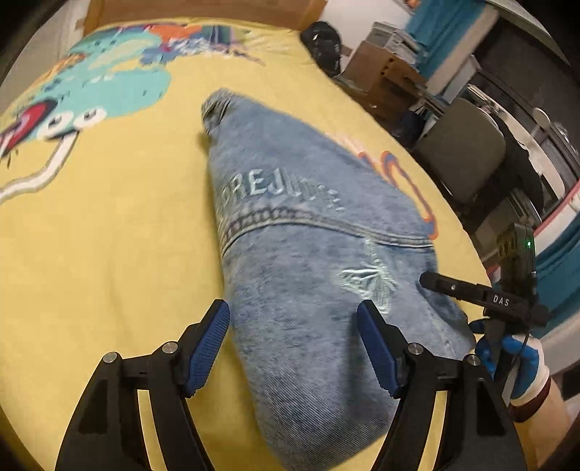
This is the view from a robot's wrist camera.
depth to the grey chair: 0.73 metres.
the folded blue denim garment at (308, 275) depth value: 0.14 metres.
yellow bed cover visible: Yep.
depth of the spot at pixel (215, 344): 0.09 metres.
estimated 3D distance, the spot at pixel (352, 409) to the spot at pixel (449, 130): 1.23 metres.
